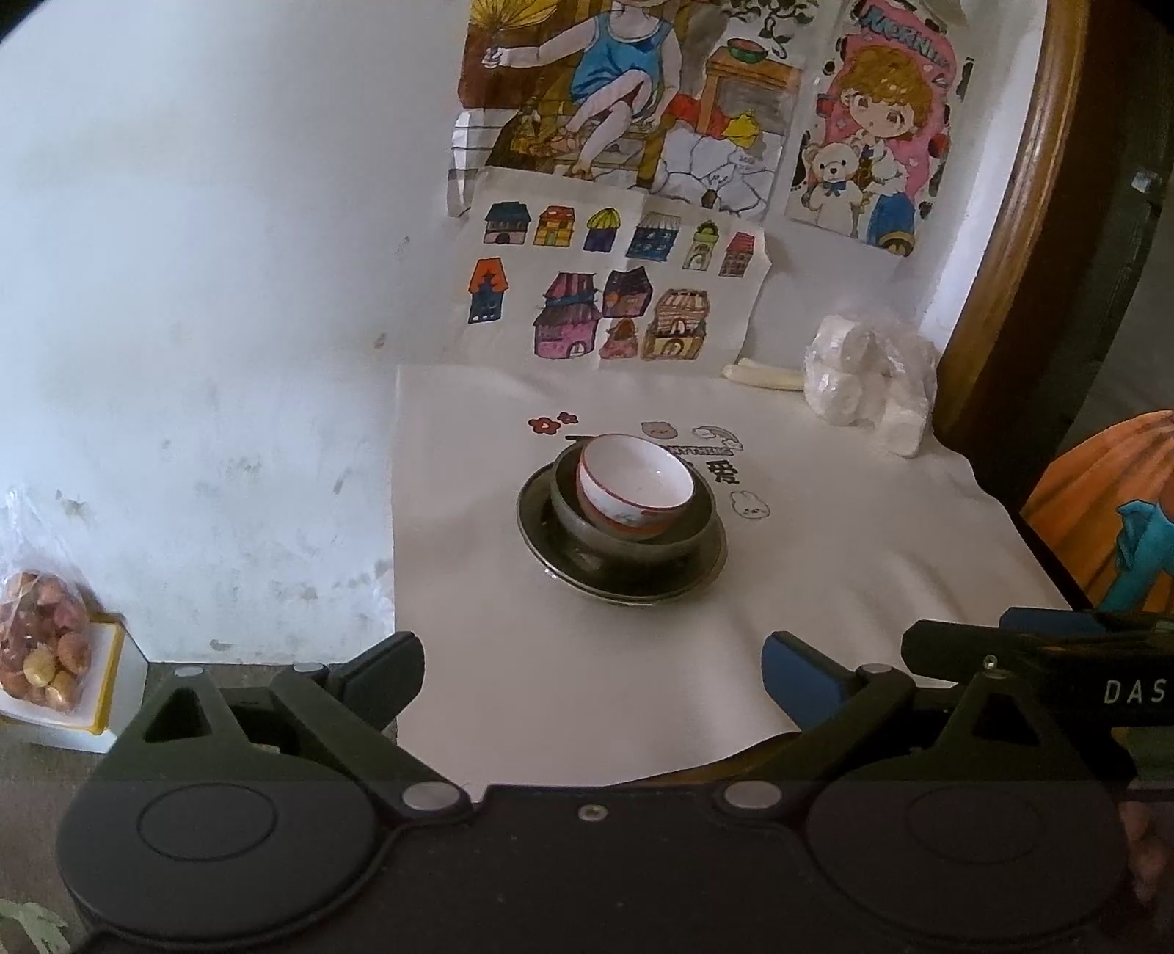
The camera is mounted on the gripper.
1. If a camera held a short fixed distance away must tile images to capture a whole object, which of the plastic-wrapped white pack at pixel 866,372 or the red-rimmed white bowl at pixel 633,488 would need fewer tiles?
the red-rimmed white bowl
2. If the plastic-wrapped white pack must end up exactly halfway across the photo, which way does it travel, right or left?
left
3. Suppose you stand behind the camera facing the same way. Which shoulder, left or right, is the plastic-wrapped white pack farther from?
left
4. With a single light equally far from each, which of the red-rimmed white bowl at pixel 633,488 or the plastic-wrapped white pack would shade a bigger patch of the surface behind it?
the plastic-wrapped white pack
